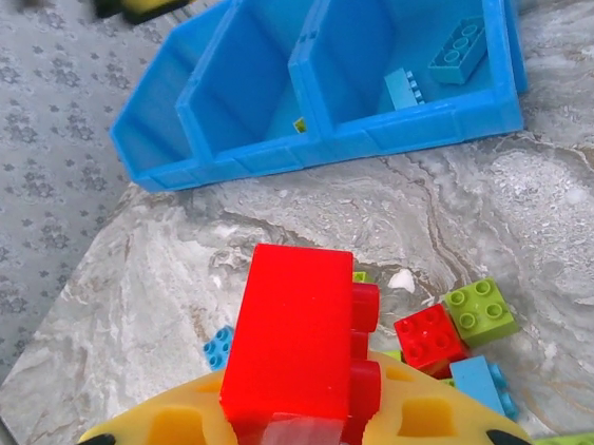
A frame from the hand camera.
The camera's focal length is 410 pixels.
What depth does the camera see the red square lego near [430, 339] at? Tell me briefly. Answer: 23.7 cm from the camera.
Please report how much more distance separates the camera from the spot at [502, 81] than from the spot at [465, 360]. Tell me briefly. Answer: 4.1 cm behind.
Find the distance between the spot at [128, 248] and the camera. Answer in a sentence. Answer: That's 57.0 cm.
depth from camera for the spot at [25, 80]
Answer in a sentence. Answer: The spot at [25, 80] sits about 62.0 cm away.
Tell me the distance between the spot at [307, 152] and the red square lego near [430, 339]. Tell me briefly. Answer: ~21.1 cm
